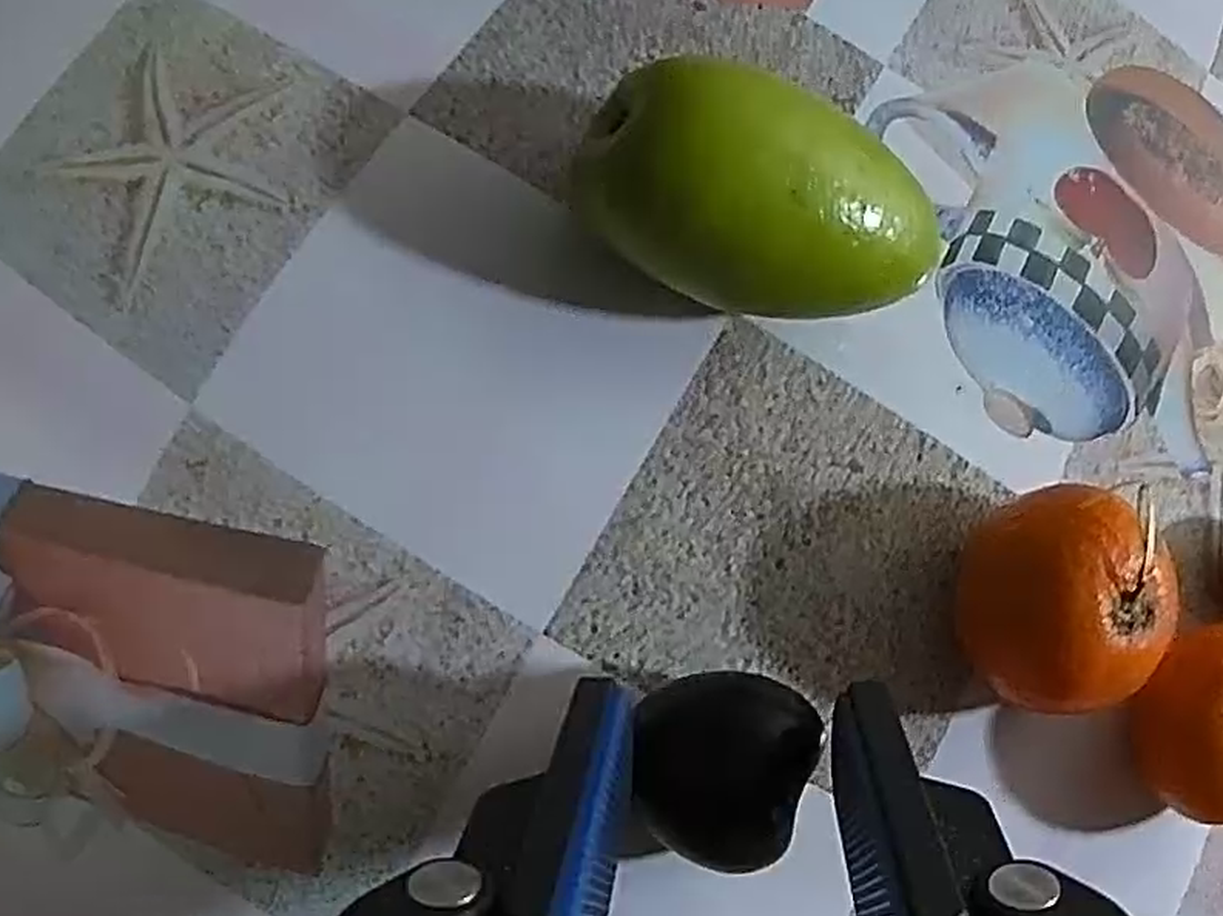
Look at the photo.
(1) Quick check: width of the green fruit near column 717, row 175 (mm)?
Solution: My estimate is 35 millimetres.
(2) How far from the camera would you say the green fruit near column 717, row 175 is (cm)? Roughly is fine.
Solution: The camera is 12 centimetres from the green fruit near column 717, row 175.
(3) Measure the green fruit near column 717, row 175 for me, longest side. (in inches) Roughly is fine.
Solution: About 2 inches.
